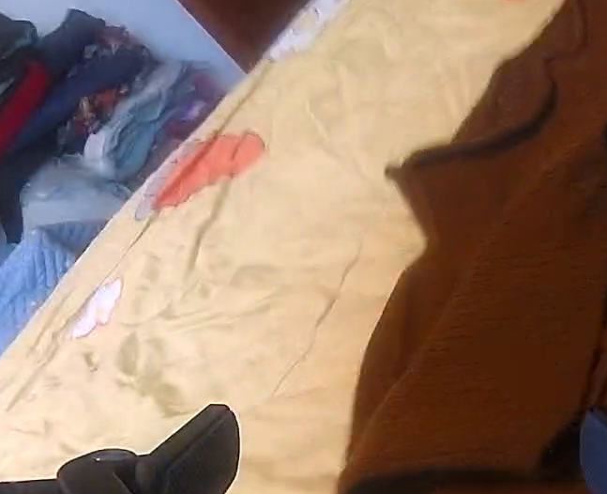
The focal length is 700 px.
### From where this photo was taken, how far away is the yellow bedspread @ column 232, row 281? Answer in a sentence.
The yellow bedspread @ column 232, row 281 appears at a camera distance of 403 mm.

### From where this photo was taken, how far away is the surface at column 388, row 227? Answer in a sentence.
The surface at column 388, row 227 appears at a camera distance of 326 mm.

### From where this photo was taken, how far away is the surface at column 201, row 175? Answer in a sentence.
The surface at column 201, row 175 appears at a camera distance of 573 mm.

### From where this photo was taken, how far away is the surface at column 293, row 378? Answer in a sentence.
The surface at column 293, row 378 appears at a camera distance of 301 mm.

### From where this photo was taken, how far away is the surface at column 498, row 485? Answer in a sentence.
The surface at column 498, row 485 appears at a camera distance of 174 mm.

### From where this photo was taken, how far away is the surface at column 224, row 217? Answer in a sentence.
The surface at column 224, row 217 appears at a camera distance of 474 mm.

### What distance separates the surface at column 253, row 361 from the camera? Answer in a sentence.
From where the picture was taken, the surface at column 253, row 361 is about 330 mm away.

